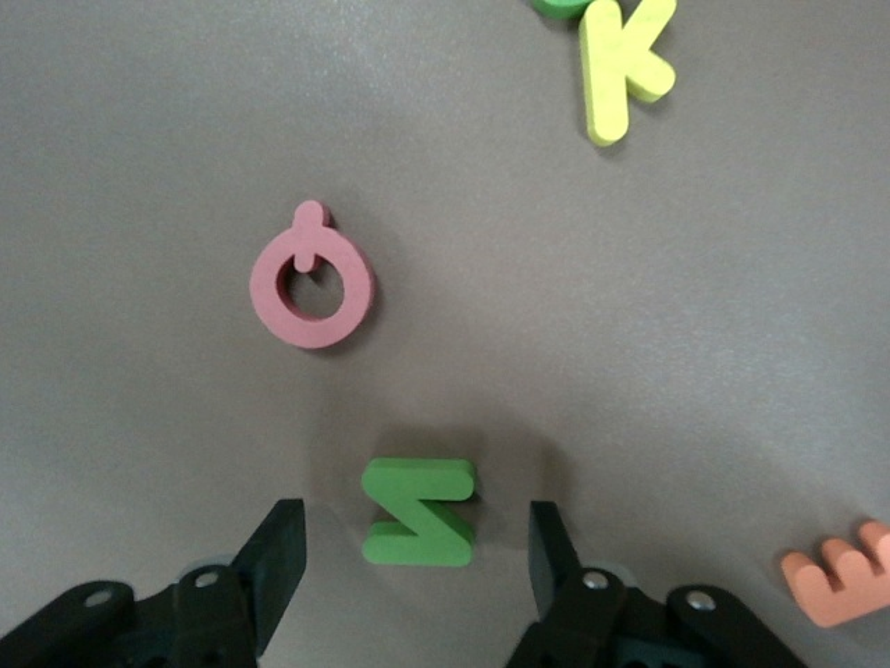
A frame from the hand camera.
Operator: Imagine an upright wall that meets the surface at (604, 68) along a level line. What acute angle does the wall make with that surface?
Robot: 86 deg
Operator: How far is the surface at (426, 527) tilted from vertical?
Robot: 87 deg
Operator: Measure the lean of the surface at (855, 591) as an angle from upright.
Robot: 89 deg
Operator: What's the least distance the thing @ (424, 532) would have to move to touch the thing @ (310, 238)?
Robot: 3.4 centimetres
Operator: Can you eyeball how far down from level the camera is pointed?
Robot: 81 deg
